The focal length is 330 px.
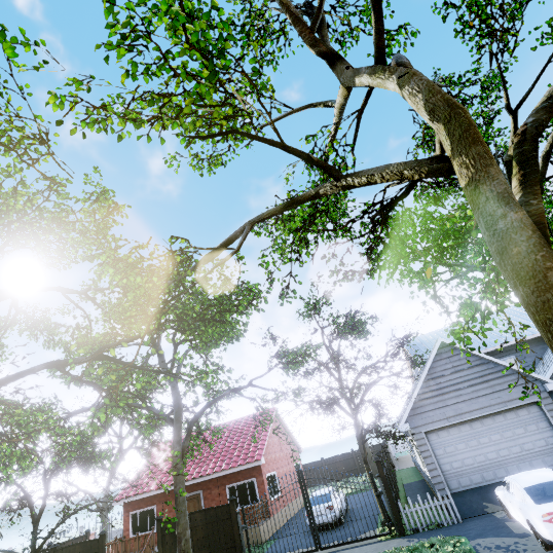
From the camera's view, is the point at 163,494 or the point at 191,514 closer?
the point at 191,514

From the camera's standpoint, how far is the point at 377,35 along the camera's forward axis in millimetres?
5107

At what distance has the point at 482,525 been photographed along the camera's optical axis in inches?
458

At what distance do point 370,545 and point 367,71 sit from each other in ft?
51.3

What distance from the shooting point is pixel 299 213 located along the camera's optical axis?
7716 mm

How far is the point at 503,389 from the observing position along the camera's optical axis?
15275 millimetres

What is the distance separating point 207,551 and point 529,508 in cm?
1258

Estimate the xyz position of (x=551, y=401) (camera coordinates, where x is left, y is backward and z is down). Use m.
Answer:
(-11.86, -14.60, 5.37)

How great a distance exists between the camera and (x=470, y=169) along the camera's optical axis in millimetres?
3660

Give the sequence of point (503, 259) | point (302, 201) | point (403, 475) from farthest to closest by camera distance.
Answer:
point (403, 475), point (302, 201), point (503, 259)

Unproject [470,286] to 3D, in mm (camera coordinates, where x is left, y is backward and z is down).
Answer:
(-4616, -7980, 219)

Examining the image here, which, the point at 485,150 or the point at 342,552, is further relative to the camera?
the point at 342,552

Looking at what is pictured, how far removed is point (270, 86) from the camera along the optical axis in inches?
184

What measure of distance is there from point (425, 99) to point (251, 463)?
21.0m

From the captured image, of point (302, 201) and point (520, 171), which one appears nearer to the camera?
point (520, 171)

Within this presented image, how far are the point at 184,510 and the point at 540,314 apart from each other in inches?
579

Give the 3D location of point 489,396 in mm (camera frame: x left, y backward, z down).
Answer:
(-9690, -15323, 5430)

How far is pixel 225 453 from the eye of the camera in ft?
72.3

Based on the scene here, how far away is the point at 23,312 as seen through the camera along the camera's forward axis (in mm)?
14645

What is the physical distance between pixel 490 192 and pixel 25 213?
10749 mm

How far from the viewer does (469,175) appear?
3677 millimetres

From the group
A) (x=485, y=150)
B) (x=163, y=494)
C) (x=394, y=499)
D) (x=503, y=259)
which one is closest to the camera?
(x=503, y=259)

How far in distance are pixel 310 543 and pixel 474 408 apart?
9.18 meters
